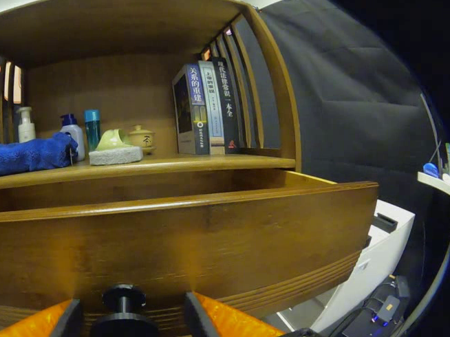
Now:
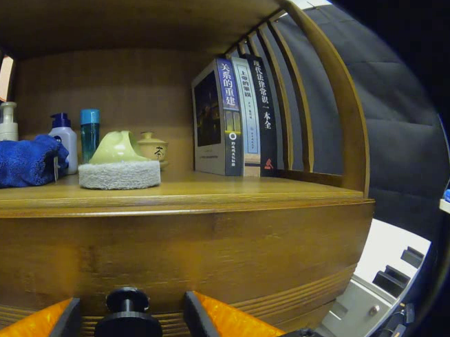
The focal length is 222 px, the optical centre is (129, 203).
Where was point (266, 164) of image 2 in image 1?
[230, 144]
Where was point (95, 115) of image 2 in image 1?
[96, 114]
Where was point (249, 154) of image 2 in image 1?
[214, 137]
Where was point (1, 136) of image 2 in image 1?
[22, 134]
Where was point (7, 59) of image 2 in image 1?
[17, 70]
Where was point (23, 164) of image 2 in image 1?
[51, 154]
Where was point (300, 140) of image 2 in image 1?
[255, 124]
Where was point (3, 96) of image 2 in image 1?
[18, 101]
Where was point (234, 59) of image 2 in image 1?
[201, 63]
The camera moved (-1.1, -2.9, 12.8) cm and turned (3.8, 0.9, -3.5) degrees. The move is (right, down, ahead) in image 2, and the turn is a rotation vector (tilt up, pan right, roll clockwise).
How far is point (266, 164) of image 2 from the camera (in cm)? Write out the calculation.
In image 1: (230, 144)
Lens distortion: too large to triangulate
Estimated depth ~ 31.2 cm
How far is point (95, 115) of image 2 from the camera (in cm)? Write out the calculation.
In image 1: (96, 114)
Lens distortion: too large to triangulate
Estimated depth ~ 40.3 cm
